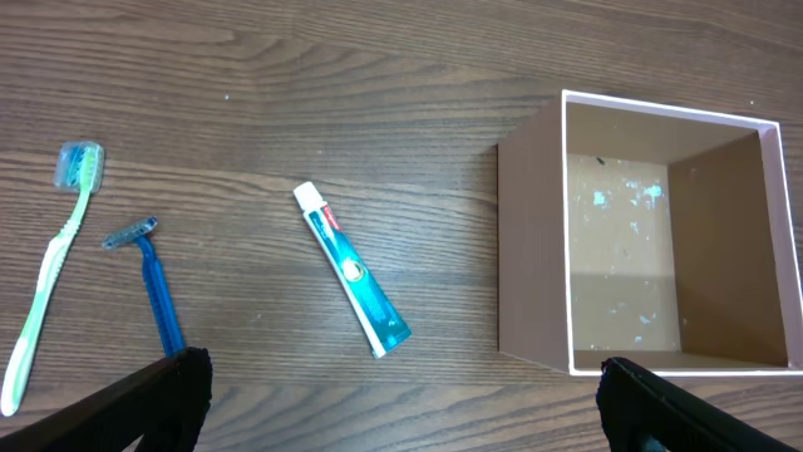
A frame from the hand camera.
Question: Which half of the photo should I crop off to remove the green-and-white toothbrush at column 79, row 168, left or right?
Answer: left

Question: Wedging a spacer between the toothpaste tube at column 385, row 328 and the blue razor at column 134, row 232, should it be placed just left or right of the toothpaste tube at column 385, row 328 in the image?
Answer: left

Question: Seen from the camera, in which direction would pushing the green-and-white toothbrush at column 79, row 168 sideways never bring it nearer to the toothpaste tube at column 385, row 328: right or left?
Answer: left

